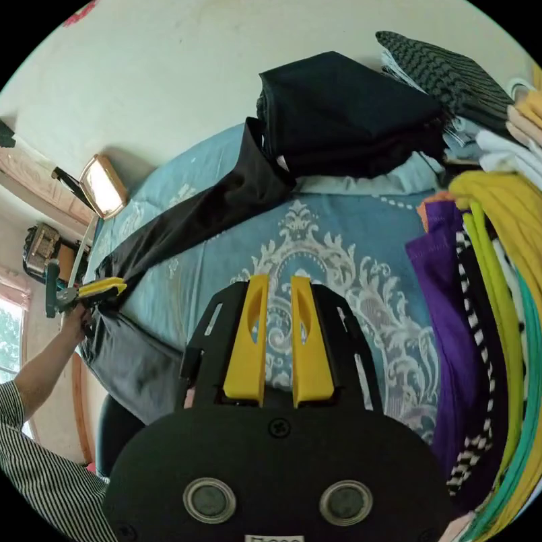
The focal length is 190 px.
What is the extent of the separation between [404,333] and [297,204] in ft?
0.843

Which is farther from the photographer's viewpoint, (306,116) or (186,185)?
(186,185)

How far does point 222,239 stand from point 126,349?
1.262ft

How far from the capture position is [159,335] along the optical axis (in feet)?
1.142

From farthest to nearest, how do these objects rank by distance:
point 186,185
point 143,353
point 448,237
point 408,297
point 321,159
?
point 186,185
point 143,353
point 321,159
point 408,297
point 448,237

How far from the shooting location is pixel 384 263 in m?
0.221

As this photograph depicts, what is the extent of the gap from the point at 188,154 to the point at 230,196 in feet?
1.502

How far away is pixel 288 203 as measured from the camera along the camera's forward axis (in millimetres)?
324

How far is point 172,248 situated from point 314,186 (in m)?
0.333

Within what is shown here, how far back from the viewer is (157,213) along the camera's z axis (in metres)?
0.543

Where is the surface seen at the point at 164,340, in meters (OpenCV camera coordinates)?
(-0.220, 0.138, 0.337)

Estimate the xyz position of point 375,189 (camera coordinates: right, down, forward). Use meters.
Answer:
(0.163, -0.131, 0.256)

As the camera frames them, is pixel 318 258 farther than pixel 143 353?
No

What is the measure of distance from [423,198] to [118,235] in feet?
3.374

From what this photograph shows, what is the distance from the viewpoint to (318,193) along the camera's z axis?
30.6cm

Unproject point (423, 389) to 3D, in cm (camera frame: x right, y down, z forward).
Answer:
(17.8, 13.6, 14.6)

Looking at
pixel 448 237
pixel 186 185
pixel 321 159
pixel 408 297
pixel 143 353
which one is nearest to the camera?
pixel 448 237

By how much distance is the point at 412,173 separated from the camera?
8.53 inches

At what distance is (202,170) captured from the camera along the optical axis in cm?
50.8

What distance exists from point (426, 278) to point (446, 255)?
0.034 m

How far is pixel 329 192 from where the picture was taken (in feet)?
0.955

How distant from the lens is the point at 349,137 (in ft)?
0.697

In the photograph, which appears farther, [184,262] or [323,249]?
[184,262]
